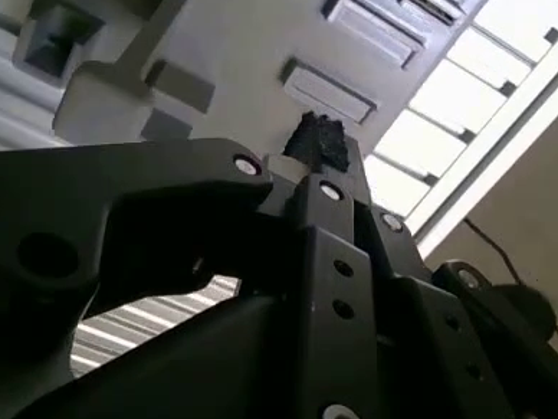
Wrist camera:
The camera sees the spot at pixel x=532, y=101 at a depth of 14 in.
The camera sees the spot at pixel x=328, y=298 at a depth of 3 in.
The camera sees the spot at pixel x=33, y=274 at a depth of 3 in.
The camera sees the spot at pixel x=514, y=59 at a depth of 13 in.
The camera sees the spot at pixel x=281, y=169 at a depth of 5 in.
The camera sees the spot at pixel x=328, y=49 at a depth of 13 in.
